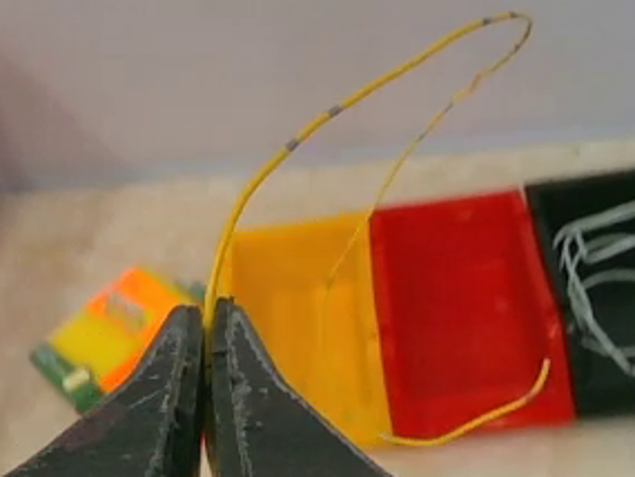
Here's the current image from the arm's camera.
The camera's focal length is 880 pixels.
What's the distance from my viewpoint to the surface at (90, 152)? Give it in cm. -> around 91.2 cm
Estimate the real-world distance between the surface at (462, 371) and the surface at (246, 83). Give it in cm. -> around 33.7 cm
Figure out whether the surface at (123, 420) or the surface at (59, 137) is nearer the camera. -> the surface at (123, 420)
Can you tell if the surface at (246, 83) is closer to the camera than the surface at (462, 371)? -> nope
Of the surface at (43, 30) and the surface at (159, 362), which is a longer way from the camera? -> the surface at (43, 30)
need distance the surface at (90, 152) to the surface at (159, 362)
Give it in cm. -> around 83.7 cm
